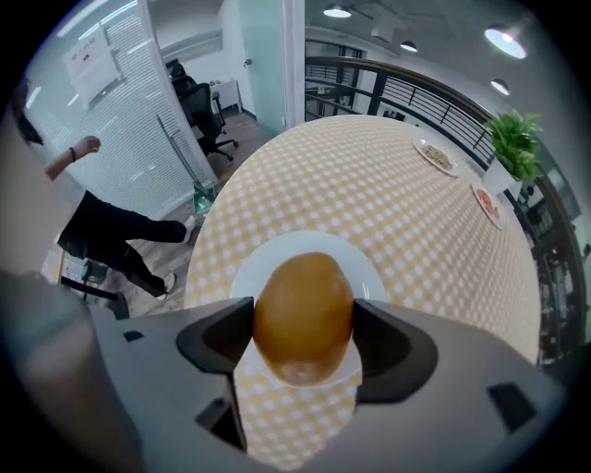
Q1. Of the spot at pixel (x=358, y=117) and the white plate seen at (x=276, y=255), which one is farther from the camera?
A1. the spot at pixel (x=358, y=117)

Q2. I want to know how far the spot at pixel (x=361, y=350) is from the camera. Round it. Write numbers in words.
A2. three inches

Q3. Of the spot at pixel (x=322, y=153) and the spot at pixel (x=236, y=252), which lies nearer to the camera?
A3. the spot at pixel (x=236, y=252)

Q4. farther from camera: the spot at pixel (x=282, y=117) or the spot at pixel (x=265, y=342)?
A4. the spot at pixel (x=282, y=117)

Q5. distance camera the spot at pixel (x=175, y=223)
Round it. Write numbers in words.
A5. thirty-three inches

Q6. How long would a straight line from the spot at pixel (x=175, y=223) to the white plate seen at (x=276, y=255) be? Round it. Write numbers in words.
A6. forty-four inches

